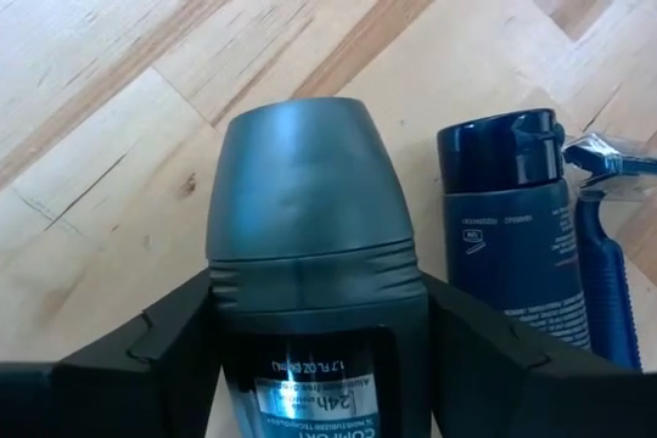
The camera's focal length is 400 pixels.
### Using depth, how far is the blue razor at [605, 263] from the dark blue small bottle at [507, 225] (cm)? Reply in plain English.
Measured point to point, the blue razor and the dark blue small bottle are 4.8 centimetres apart.

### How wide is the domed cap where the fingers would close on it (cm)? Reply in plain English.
The domed cap measures 3.9 centimetres across.

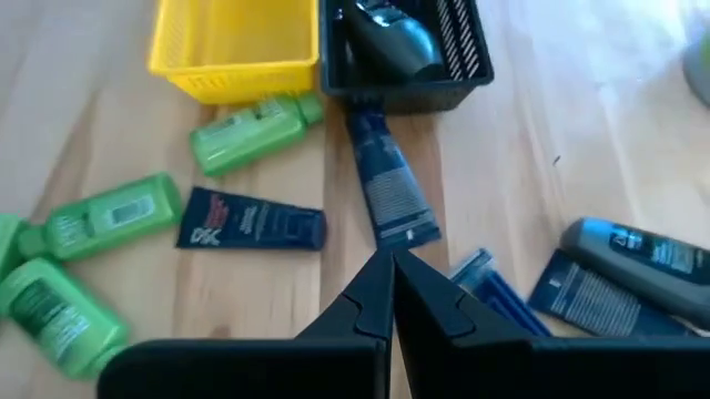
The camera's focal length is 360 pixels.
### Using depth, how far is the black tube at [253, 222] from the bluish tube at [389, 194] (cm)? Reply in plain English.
Measured point to point, the black tube at [253, 222] and the bluish tube at [389, 194] are 9.2 centimetres apart.

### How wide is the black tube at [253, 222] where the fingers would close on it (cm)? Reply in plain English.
The black tube at [253, 222] measures 3.5 centimetres across.

